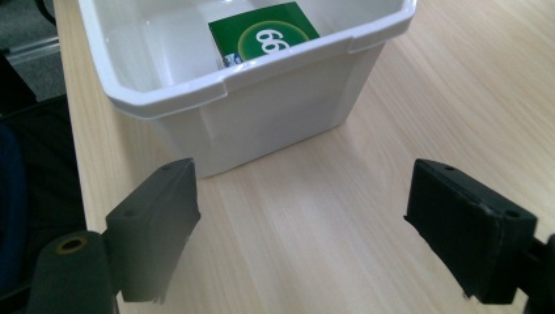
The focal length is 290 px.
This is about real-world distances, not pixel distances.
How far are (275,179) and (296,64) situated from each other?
12.7 cm

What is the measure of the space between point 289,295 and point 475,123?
0.245 meters

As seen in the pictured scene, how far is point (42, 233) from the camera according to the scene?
0.287 m

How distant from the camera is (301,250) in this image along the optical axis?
0.231m

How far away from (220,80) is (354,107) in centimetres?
18.8

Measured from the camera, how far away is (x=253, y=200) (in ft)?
0.813

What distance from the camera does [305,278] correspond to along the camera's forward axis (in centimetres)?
22.2

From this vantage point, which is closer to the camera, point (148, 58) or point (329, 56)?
point (329, 56)

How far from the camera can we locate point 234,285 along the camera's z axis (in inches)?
8.64

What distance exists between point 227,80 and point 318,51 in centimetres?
5.1

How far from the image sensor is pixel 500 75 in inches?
12.22

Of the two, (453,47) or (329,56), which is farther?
(453,47)

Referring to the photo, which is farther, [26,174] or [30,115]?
[30,115]

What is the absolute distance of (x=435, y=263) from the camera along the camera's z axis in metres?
0.228

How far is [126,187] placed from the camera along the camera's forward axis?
24.7 centimetres

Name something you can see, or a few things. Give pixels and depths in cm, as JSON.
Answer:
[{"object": "green box", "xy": [263, 32], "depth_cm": 21.4}]

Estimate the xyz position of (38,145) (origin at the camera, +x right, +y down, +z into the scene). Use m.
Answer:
(-0.280, -0.013, 0.331)

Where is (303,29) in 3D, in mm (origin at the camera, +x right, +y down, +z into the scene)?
(20, -97, 217)
